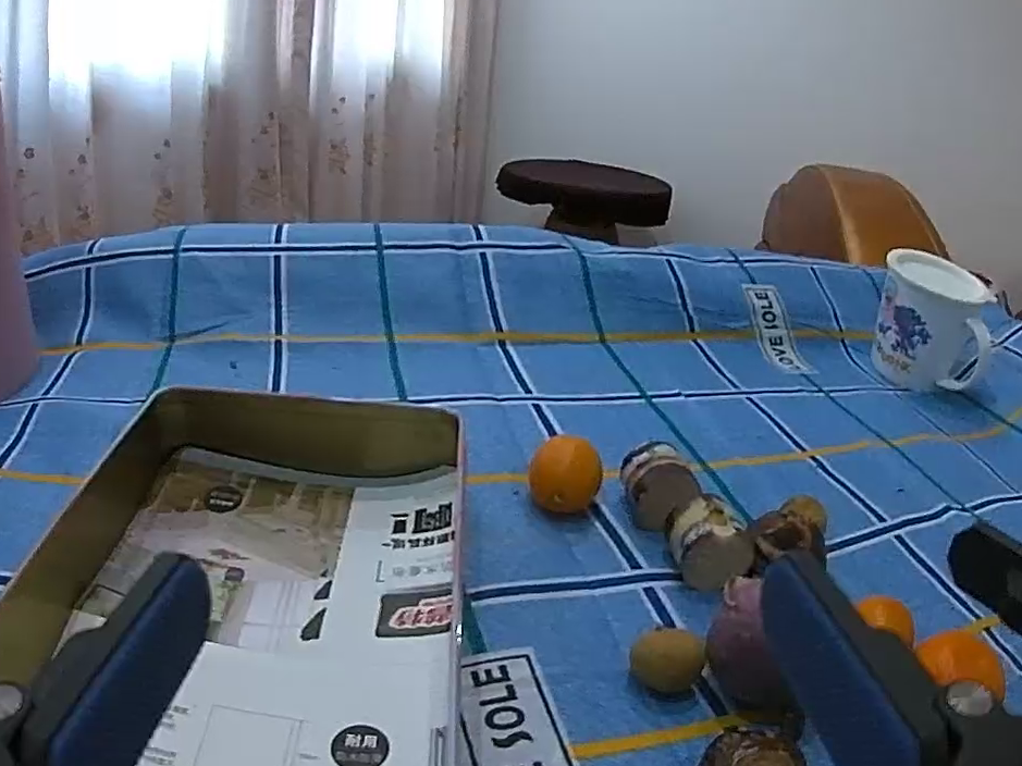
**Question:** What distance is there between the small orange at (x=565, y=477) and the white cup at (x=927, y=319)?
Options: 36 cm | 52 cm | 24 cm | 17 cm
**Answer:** 36 cm

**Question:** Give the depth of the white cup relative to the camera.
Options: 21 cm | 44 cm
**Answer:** 44 cm

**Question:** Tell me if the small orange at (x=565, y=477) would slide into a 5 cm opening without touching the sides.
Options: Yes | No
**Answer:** Yes

